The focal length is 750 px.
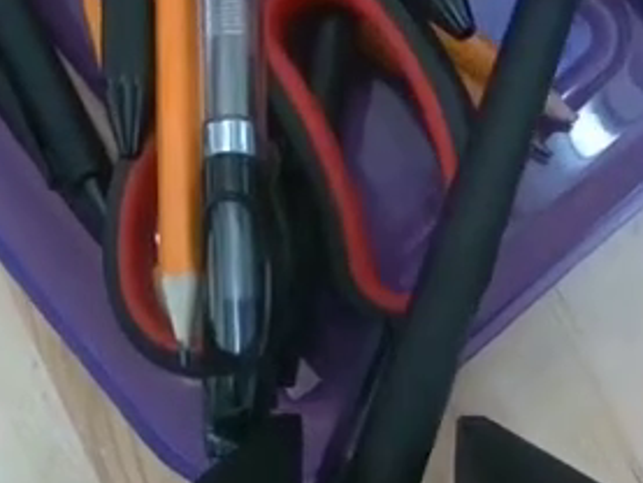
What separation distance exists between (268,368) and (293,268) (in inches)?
0.76

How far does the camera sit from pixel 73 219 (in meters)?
0.16

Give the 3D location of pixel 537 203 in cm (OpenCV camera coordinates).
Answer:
(4.1, -0.7, 14.7)

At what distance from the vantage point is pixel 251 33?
0.425 ft

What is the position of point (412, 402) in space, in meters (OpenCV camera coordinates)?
(0.013, 0.024, 0.110)

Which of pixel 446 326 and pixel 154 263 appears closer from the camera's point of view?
pixel 446 326

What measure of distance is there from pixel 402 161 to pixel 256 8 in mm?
42

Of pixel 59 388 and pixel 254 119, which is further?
pixel 59 388

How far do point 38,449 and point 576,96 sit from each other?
0.14 metres

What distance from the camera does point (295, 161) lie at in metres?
0.14

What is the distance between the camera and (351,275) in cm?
13.4

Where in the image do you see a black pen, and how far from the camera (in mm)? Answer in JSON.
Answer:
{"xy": [458, 261], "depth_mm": 116}

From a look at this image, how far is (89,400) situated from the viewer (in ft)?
0.55

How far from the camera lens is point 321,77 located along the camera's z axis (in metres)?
0.14

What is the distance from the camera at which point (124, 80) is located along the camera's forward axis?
136 mm

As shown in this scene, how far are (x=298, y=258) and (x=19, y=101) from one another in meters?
0.07

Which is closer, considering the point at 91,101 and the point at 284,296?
the point at 284,296

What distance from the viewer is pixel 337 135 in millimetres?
148
